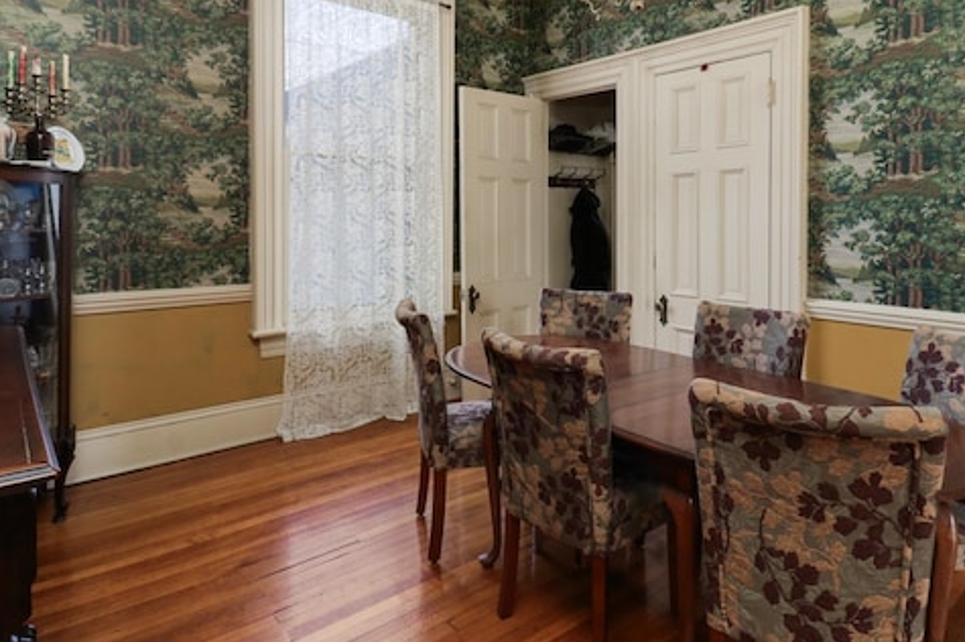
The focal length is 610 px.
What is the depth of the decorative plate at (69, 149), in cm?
276.6
